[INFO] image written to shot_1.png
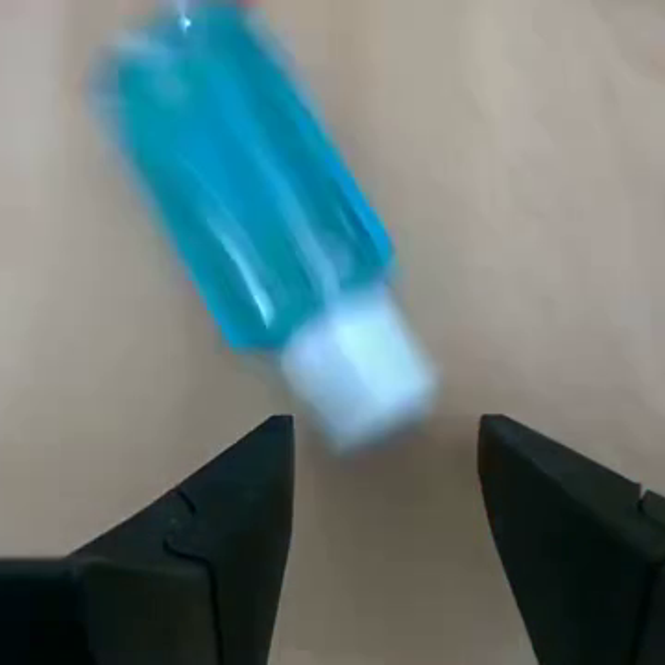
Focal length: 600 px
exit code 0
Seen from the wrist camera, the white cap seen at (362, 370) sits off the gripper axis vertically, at 1.4 centimeters up.
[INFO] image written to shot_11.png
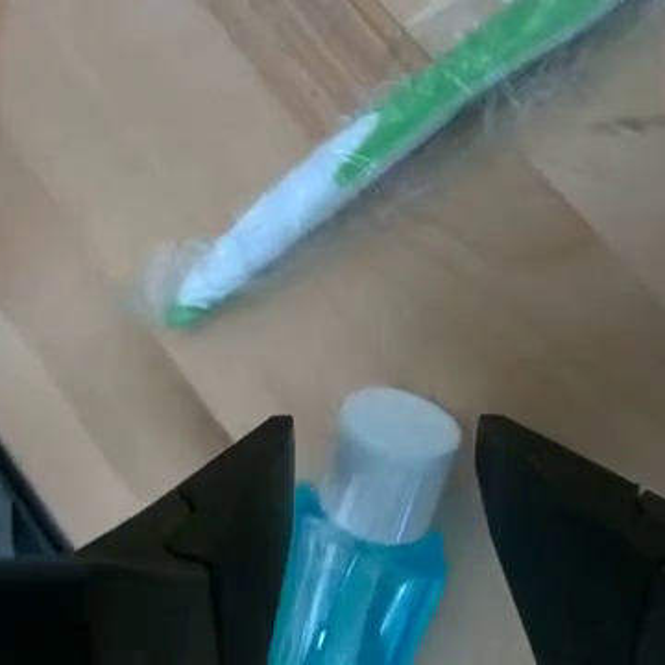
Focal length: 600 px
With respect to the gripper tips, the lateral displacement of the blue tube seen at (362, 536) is 0.3 centimeters left.
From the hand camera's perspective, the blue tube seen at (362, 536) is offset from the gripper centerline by 2.3 centimeters down.
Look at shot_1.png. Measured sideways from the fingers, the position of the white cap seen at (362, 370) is 0.4 centimeters left.
